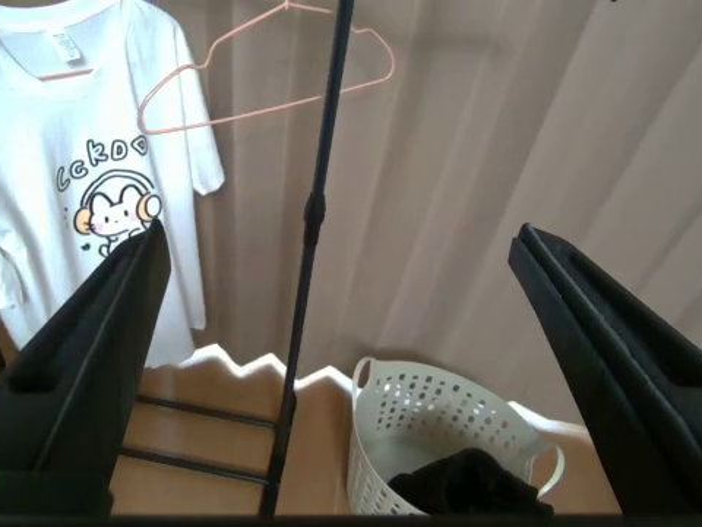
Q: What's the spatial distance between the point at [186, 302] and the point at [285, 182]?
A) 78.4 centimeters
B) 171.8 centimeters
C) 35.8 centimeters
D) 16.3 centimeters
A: C)
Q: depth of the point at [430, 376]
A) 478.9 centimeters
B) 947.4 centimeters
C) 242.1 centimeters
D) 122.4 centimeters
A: D)
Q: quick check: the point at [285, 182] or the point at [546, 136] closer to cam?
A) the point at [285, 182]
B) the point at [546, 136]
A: B)
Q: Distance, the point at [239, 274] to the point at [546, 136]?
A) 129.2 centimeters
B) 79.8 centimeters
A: B)
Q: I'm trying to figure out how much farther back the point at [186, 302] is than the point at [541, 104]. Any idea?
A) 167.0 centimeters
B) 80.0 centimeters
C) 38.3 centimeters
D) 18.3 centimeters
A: D)
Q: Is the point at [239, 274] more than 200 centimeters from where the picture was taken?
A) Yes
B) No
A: B)
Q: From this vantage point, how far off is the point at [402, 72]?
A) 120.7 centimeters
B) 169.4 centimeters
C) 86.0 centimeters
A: C)
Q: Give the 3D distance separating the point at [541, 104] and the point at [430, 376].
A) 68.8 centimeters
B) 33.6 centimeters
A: A)
